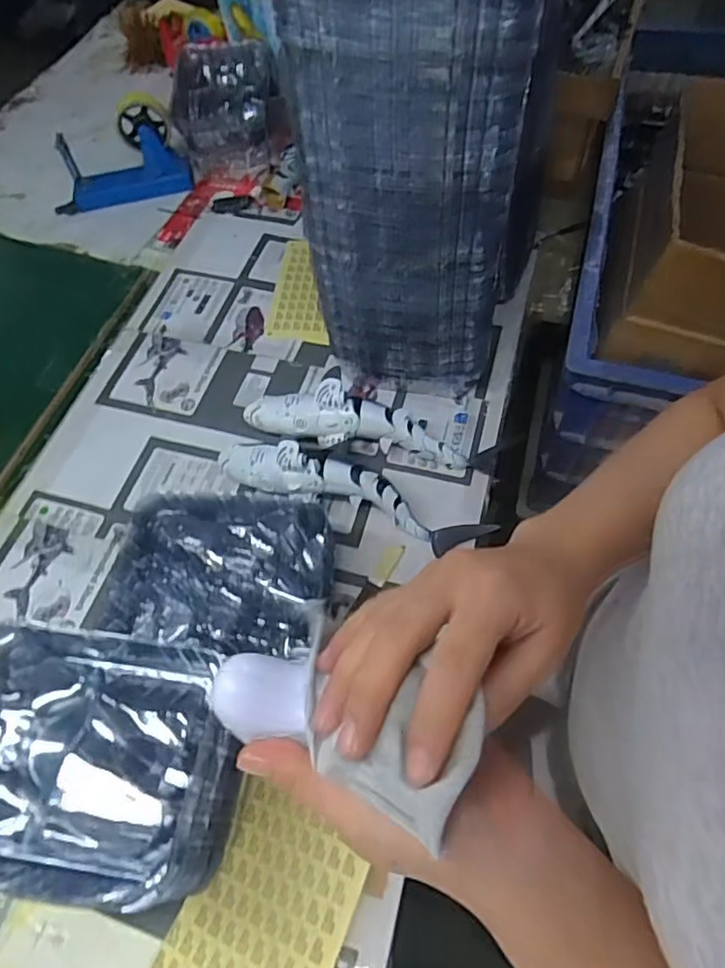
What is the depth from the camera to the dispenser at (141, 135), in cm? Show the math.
Edge pixels: (55, 209), (194, 182)
Actual size across the line of sight ≈ 24.0 cm
Size in pixels = √((194 − 55)² + (209 − 182)²) = 142 px
Focal length ≈ 600 px
Distance from the camera = focal length × actual size ÷ size in pixels = 600 × 24.0 ÷ 142 = 101.4 cm
